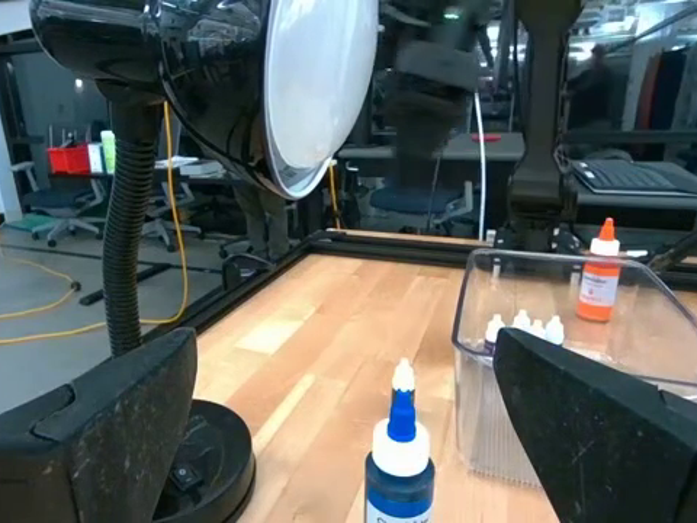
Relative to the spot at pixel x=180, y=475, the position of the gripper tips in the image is higher.
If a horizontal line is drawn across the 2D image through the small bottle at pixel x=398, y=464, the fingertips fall above it.
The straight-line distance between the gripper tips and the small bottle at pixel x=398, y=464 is 13.1 cm.
